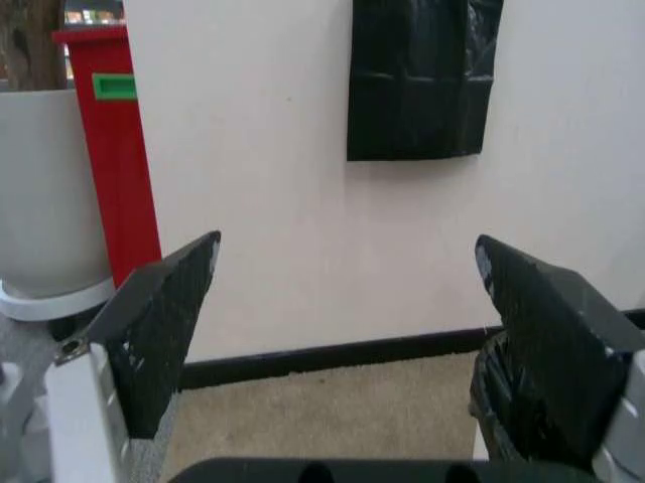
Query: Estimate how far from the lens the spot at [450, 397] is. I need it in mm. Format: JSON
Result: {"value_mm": 762}
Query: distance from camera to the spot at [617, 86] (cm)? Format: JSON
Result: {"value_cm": 71}
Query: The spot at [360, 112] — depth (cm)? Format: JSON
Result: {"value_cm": 61}
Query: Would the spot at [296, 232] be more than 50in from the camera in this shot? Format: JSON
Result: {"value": false}
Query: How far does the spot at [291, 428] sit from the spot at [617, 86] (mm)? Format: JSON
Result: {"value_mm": 899}
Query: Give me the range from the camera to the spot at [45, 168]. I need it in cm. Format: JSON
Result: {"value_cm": 76}
